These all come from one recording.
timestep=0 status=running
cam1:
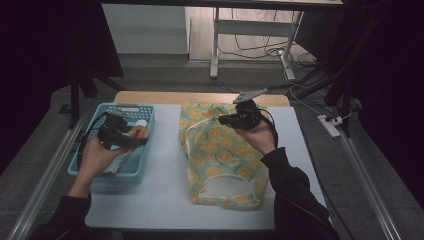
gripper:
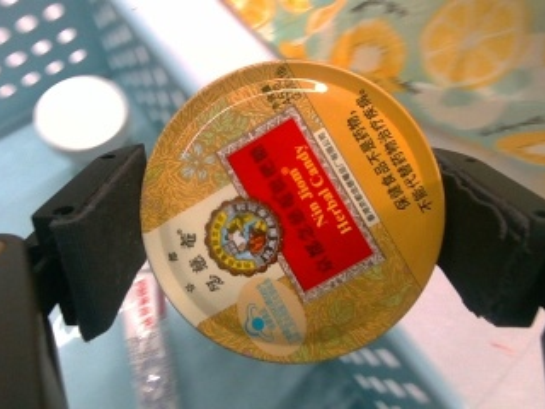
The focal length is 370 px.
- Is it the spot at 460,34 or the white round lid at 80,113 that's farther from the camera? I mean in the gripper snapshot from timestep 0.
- the spot at 460,34
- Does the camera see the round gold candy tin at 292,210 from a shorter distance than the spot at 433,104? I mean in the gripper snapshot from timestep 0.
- yes
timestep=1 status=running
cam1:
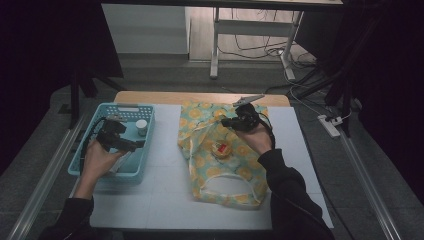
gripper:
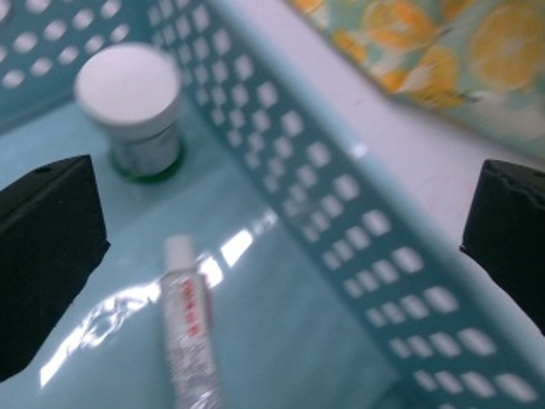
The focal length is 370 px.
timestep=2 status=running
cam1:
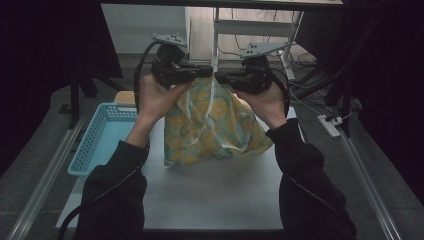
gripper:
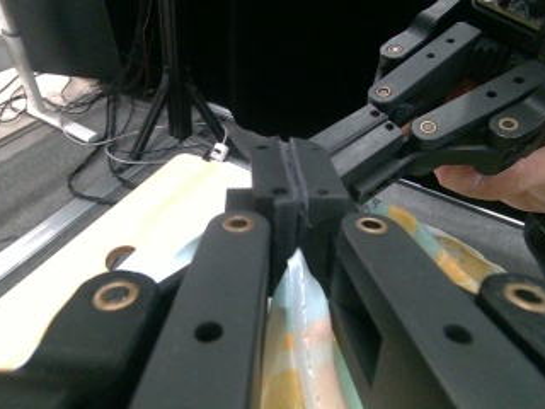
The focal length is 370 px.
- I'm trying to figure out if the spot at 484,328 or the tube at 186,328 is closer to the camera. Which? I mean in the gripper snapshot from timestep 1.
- the spot at 484,328
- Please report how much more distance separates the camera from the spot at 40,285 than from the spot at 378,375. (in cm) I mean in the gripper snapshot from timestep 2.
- 41.1 centimetres
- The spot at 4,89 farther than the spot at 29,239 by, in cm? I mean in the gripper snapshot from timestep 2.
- 56.5 centimetres
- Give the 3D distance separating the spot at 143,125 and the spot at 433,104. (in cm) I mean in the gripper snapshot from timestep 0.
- 17.8 centimetres
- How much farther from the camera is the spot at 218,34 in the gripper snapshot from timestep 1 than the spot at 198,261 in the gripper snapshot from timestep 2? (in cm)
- 7.5 centimetres
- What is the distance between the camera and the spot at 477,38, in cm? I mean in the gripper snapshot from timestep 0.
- 19.8 centimetres
